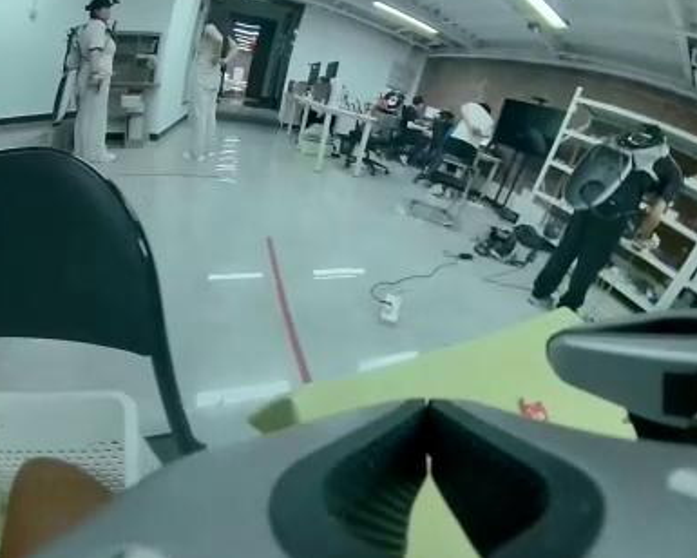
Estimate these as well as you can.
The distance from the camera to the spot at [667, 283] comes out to 1.68 meters.
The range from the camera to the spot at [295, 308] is 1.24 meters.
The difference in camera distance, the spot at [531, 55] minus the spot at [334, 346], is 1.73 meters.
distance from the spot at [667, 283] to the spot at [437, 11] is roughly 5.42 meters
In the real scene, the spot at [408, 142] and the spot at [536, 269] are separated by 3.68 meters, point to point.
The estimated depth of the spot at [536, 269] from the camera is 2.10 meters.
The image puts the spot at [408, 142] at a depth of 4.70 meters.
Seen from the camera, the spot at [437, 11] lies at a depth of 3.29 meters.
